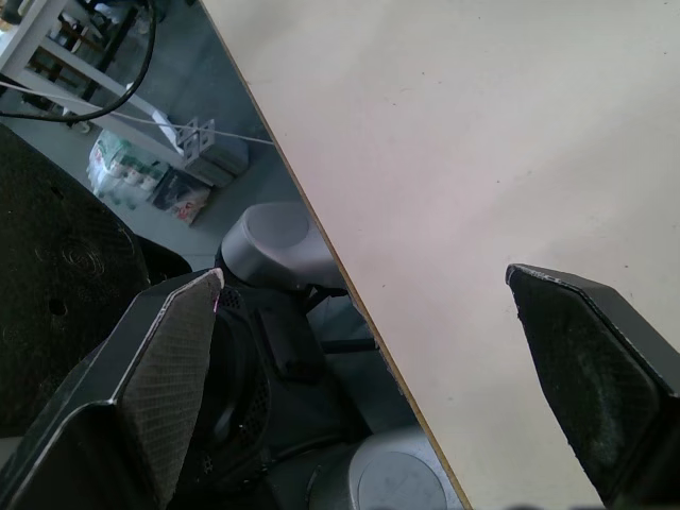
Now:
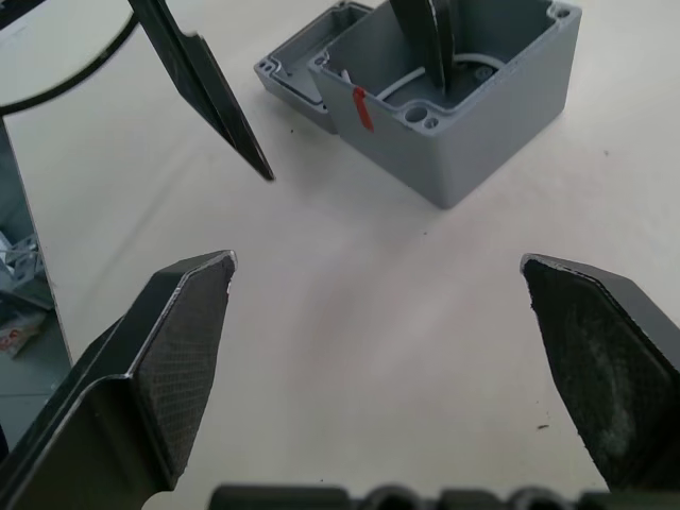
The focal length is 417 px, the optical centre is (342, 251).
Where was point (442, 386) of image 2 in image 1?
[636, 99]
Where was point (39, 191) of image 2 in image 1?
[223, 25]
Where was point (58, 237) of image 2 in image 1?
[246, 57]
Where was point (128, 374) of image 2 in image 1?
on the gripper
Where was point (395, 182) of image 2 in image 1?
out of view
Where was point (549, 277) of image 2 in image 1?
on the gripper
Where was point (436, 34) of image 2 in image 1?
out of view
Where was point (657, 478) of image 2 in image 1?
on the gripper
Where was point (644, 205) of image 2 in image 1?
out of view
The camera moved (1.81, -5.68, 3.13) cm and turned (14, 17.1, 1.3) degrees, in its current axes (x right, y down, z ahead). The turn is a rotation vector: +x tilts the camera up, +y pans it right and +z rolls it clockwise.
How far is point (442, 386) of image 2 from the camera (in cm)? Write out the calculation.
Same point in image 1: (636, 99)
Lens distortion: small
With the camera's turn undone = (636, 99) rotated by (-14, -17.1, -1.3) degrees = (467, 216)
Shift in y = 216 - 386 = -170 px
Pixels from centre = 216 - 251 = -35 px
Depth = (focal length * move down - pixels from centre * move ahead) / shift = (417 * (-5.68) - (-35) * 3.13) / (-170) = (-2368.56 - (-109.55)) / (-170) = -2259.01 / (-170) = 13.3 cm
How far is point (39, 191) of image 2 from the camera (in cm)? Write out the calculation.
Same point in image 1: (223, 25)
Lens distortion: too large to triangulate
Depth by eye ≈ 29.6 cm
